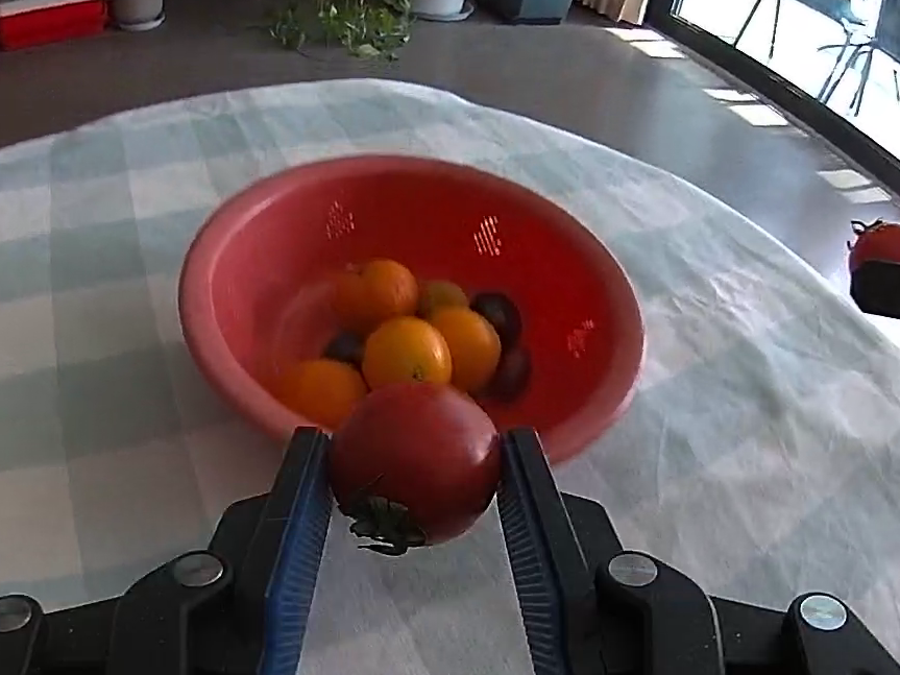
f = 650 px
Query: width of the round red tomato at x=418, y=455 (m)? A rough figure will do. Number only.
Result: 0.03
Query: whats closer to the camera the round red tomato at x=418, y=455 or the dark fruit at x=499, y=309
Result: round red tomato
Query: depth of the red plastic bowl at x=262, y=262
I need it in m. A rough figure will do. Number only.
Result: 0.30
